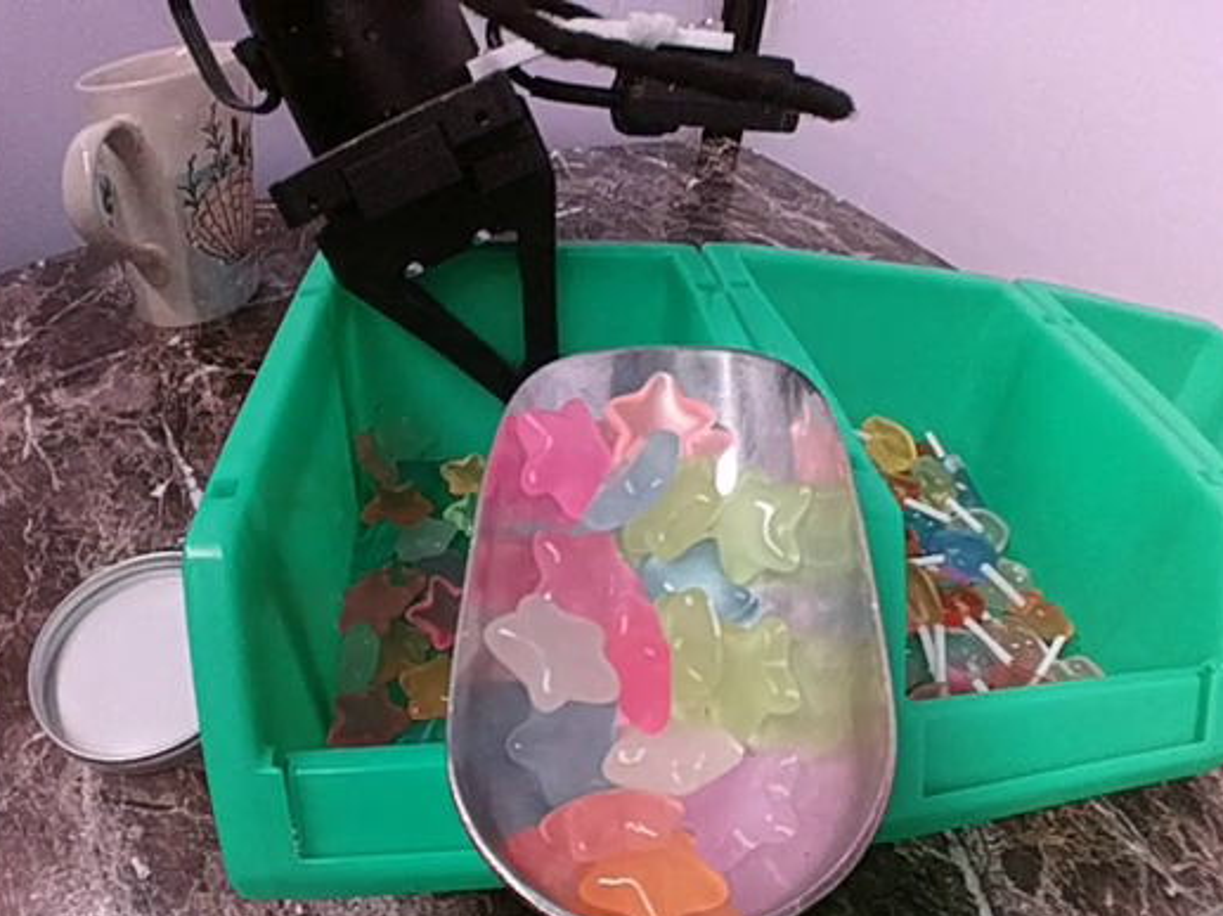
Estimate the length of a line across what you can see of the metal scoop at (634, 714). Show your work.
Physical span ~ 5.8 cm
Edge pixels: (448, 714), (893, 714)
Apparent span = 893 - 448 = 445 px
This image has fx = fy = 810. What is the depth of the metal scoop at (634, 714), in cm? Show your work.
Depth = focal length * physical span / apparent span = 810 * 5.8 / 445 = 10.6 cm
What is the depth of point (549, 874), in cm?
9.2
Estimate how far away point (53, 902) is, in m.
0.171
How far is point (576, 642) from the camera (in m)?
0.109
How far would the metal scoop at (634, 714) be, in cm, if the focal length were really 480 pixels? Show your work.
Depth = focal length * physical span / apparent span = 480 * 5.8 / 445 = 6.3 cm
